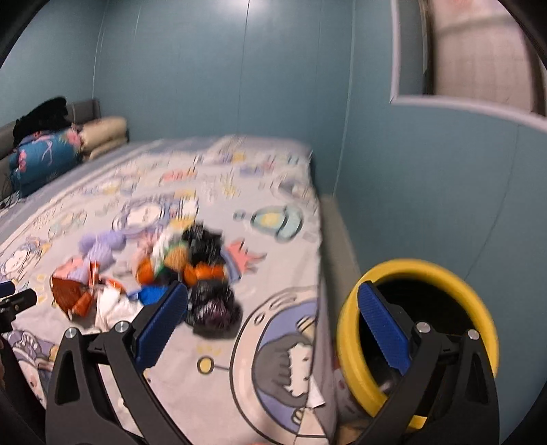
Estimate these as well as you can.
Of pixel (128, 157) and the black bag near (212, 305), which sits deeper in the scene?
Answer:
Pixel (128, 157)
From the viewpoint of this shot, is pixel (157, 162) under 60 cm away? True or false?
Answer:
False
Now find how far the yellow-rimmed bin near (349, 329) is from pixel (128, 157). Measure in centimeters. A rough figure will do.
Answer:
~149 cm
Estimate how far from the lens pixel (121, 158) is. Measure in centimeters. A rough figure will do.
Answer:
~111 cm
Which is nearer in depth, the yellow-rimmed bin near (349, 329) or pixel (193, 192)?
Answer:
The yellow-rimmed bin near (349, 329)
